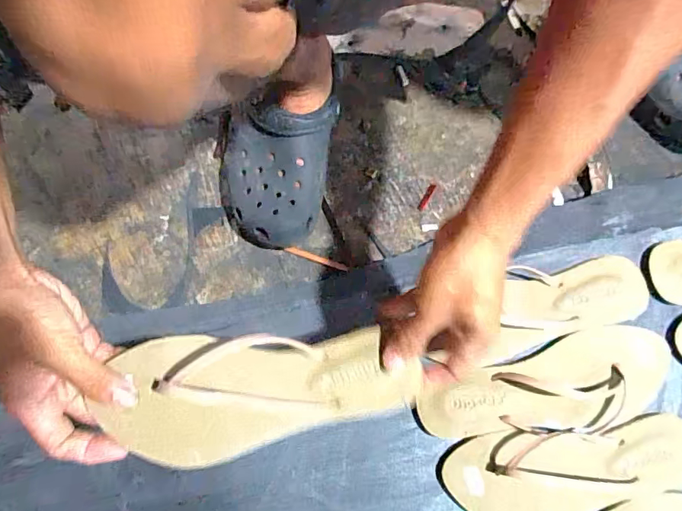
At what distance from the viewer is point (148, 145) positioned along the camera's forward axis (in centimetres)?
55.2

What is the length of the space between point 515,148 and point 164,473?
1.405 feet

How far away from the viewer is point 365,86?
589 mm

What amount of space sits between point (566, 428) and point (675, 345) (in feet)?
0.468

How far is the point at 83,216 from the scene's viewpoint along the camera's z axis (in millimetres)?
520

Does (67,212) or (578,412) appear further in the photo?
(67,212)

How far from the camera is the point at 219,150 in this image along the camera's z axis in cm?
55.7

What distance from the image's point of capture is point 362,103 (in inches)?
22.93

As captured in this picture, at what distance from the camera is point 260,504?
1.409 feet

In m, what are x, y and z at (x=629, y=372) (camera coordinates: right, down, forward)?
(0.281, 0.116, 0.459)

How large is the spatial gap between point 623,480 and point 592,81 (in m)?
0.368

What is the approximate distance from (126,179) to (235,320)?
21.6cm

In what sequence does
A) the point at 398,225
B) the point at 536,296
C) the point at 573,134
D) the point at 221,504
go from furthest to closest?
1. the point at 398,225
2. the point at 536,296
3. the point at 221,504
4. the point at 573,134

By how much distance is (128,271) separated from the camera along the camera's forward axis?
1.644 ft

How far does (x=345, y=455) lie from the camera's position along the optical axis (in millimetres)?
444

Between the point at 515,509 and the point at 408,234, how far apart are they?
0.294 metres

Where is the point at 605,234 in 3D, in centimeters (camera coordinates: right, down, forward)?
(27.7, -2.0, 50.7)

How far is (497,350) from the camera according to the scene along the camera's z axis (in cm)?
45.7

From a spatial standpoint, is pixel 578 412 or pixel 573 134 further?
pixel 578 412

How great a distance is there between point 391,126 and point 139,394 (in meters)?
0.415

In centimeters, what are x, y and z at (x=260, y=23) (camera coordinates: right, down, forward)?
(-4.2, -11.7, 24.6)

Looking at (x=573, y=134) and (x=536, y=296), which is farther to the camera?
(x=536, y=296)

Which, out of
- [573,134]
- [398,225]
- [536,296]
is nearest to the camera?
[573,134]
